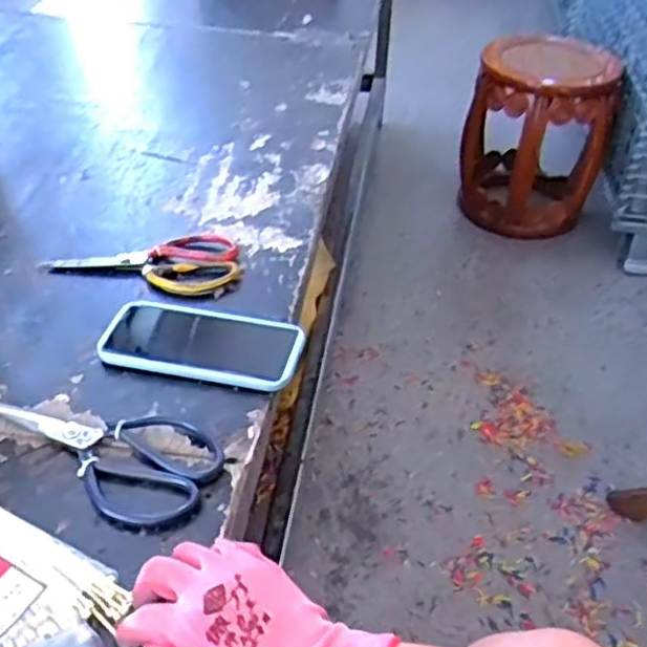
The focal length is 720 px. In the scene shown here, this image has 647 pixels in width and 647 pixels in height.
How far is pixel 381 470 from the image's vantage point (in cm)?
121.9

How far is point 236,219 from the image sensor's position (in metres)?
0.805

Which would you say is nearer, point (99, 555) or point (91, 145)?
point (99, 555)

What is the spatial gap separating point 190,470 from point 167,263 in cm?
27.2

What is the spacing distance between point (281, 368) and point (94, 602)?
0.244m

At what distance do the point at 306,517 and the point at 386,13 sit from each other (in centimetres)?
143.6

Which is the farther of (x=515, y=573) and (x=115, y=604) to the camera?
(x=515, y=573)

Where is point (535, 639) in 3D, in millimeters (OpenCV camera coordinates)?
(143, 213, 467)

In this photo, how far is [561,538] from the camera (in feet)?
3.642

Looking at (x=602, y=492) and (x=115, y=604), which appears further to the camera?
(x=602, y=492)

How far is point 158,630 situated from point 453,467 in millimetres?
898

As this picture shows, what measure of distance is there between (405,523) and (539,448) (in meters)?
0.304

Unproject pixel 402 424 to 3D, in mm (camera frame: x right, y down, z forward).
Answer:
(144, 185, 1297)

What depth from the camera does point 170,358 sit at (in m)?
0.619

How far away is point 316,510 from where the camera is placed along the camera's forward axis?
3.773ft

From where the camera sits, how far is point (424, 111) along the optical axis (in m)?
2.139

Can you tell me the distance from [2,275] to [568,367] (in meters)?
1.070

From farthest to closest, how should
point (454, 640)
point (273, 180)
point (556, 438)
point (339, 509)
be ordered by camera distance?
1. point (556, 438)
2. point (339, 509)
3. point (454, 640)
4. point (273, 180)

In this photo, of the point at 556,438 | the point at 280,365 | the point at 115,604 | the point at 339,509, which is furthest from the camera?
the point at 556,438

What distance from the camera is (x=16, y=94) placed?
3.674 feet

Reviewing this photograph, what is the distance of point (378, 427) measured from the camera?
1278 mm

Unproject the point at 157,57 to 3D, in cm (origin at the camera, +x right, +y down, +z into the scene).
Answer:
(-27.2, -43.3, 123.2)

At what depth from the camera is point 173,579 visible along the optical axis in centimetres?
38.8
